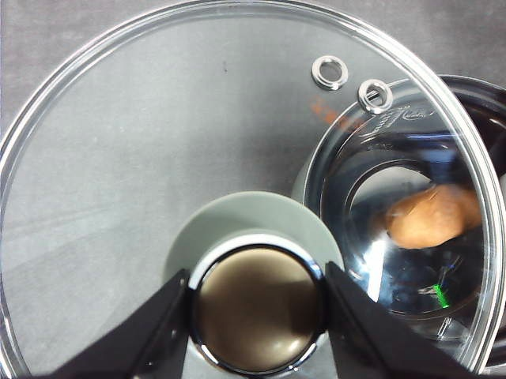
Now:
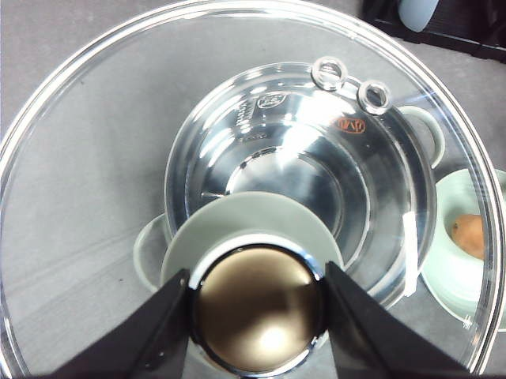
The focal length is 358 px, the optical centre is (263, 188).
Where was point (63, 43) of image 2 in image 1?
[216, 31]
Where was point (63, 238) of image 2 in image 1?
[188, 210]
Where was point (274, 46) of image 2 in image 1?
[419, 57]
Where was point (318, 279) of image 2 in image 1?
moved
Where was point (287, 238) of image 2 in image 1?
moved
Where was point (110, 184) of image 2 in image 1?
[236, 168]
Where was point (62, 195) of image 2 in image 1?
[194, 171]
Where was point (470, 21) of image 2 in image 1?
out of view
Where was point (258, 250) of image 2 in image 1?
moved
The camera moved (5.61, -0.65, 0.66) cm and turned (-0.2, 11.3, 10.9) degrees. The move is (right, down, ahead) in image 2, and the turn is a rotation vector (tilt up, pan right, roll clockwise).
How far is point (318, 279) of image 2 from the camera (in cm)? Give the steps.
Same point in image 1: it moved, so can't triangulate
Depth by eye ≈ 11.1 cm
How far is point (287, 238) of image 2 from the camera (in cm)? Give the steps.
Same point in image 1: it moved, so can't triangulate
Depth by eye ≈ 11.0 cm
